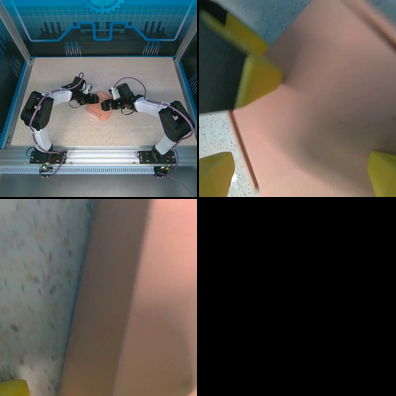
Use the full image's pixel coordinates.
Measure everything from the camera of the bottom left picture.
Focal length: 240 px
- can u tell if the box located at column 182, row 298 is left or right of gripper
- right
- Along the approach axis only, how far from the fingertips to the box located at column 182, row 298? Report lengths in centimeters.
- approximately 1.0 centimeters
